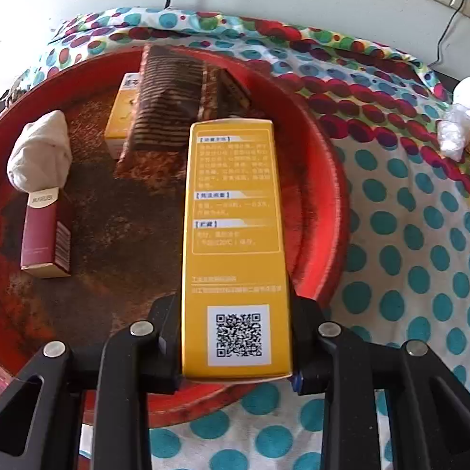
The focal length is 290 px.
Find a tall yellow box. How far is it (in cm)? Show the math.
Location: (234, 241)
Endpoints: (182, 251), (284, 248)
Span in pixels = sqrt((284 - 182)^2 + (251 - 248)^2) = 102 px
Actual span ≈ 3.0 cm
Distance from the camera = focal length * actual span / span in pixels = 290 * 3.0 / 102 = 8.5 cm
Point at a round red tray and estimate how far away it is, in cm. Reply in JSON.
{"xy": [330, 189], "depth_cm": 20.1}
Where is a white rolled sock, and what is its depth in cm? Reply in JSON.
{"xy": [41, 150], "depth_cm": 19.4}
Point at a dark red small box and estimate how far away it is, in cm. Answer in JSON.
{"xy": [43, 233], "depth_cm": 17.3}
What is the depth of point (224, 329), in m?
0.074
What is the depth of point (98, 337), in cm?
16.7
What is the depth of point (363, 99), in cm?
30.7
